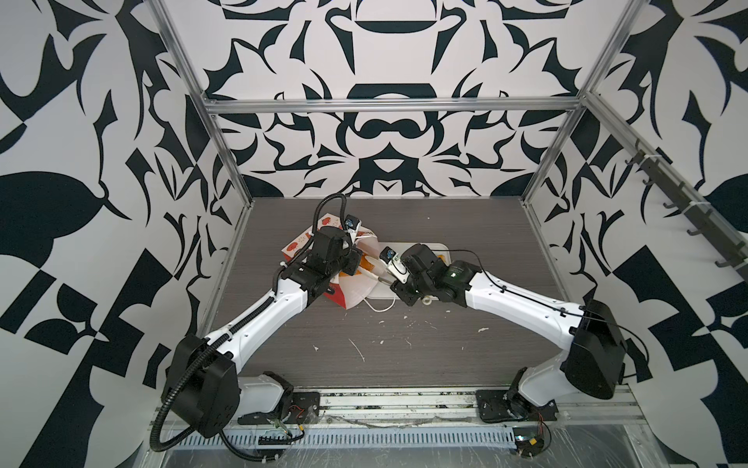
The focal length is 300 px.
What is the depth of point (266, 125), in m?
1.02
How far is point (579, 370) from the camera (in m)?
0.45
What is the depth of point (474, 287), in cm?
54.5
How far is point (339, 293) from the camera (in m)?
0.81
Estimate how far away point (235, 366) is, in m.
0.44
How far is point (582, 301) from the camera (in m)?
0.95
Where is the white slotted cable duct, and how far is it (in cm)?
(381, 436), 71.5 cm
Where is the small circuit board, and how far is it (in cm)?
(529, 442), 70.9 cm
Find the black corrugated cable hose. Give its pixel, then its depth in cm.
(156, 429), 35.5 cm
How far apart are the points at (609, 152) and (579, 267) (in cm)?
36.6
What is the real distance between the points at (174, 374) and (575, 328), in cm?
58.9
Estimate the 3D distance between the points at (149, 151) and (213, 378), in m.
0.63
